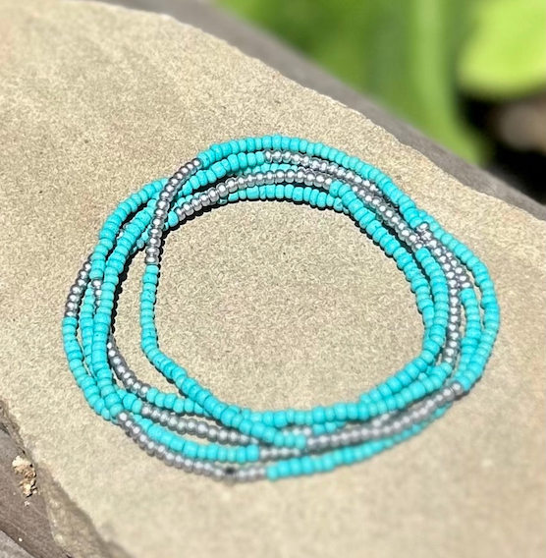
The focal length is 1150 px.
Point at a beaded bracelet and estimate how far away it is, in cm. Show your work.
Position in the image: (277, 430)
Opposite edges: (65, 336), (495, 301)
Size in pixels = √((495 − 65)² + (336 − 301)²) = 431 px
Actual size ≈ 8.0 cm
Depth = focal length × actual size / size in pixels = 1150 × 8.0 / 431 = 21.3 cm
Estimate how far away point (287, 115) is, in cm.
23.8
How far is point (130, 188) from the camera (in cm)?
23.4
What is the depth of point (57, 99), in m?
0.24
